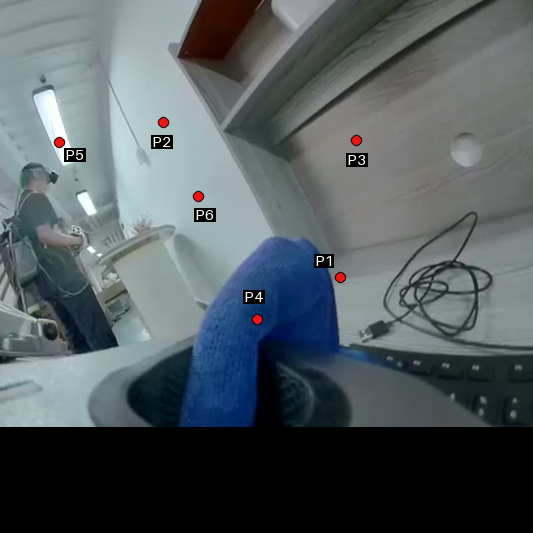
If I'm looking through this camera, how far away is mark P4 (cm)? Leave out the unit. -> 7.6
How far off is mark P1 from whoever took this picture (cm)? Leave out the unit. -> 33.3
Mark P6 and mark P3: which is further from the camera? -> mark P6
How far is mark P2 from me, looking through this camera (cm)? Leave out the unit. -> 88.3
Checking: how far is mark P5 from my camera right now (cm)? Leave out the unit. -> 133.1
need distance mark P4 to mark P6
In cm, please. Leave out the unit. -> 90.5
